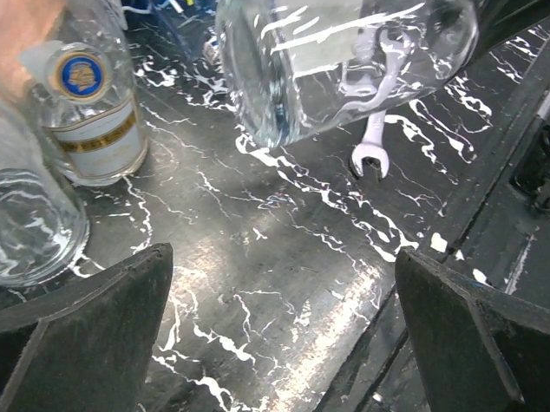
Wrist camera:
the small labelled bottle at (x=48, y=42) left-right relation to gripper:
left
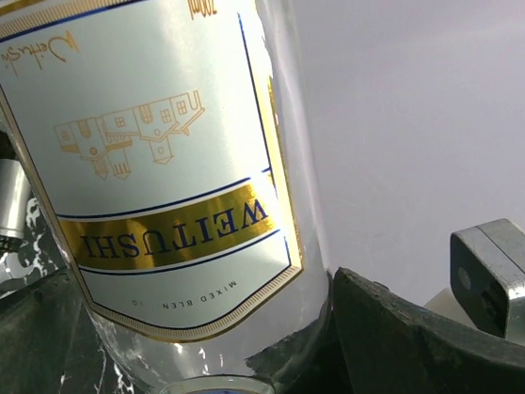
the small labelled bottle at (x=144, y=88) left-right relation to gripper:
left
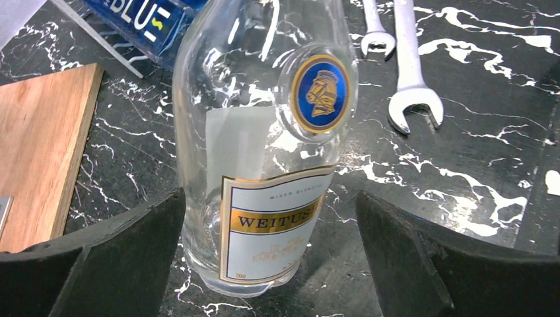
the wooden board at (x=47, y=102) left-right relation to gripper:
left
